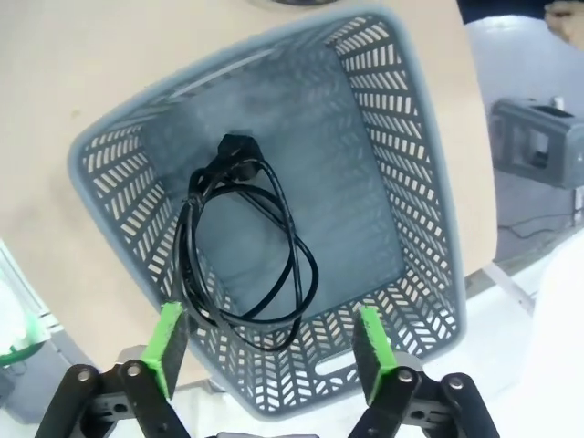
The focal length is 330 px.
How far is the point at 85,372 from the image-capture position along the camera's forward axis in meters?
0.08

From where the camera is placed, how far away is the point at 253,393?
0.30 metres

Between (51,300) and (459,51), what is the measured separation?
570mm

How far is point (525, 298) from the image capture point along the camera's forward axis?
70.3 cm

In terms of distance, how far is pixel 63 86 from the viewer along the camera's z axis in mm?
250

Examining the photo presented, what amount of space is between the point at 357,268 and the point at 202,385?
4.933ft

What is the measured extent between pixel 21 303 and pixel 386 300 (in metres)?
0.65

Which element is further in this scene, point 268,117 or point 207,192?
point 268,117

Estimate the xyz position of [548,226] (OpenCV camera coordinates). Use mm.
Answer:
(1483, 1, 1512)

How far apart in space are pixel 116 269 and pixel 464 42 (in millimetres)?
461

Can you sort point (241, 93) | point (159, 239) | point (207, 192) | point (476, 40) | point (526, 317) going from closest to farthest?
point (207, 192)
point (159, 239)
point (241, 93)
point (476, 40)
point (526, 317)

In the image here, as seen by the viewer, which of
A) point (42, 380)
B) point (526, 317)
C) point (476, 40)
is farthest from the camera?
point (42, 380)

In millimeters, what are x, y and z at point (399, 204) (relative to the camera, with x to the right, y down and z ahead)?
(106, -21, 316)

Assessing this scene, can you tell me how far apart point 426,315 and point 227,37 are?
0.34 metres

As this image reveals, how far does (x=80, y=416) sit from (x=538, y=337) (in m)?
0.76

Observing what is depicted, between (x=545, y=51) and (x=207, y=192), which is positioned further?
(x=545, y=51)

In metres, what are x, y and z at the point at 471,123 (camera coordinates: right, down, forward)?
(0.201, -0.116, 0.323)

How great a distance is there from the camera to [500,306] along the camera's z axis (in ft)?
4.70

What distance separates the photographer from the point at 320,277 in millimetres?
373

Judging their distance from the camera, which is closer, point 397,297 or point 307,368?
point 307,368

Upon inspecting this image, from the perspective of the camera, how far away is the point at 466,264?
0.40m

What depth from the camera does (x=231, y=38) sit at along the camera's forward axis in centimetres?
26.2

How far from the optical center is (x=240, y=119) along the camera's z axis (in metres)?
0.29
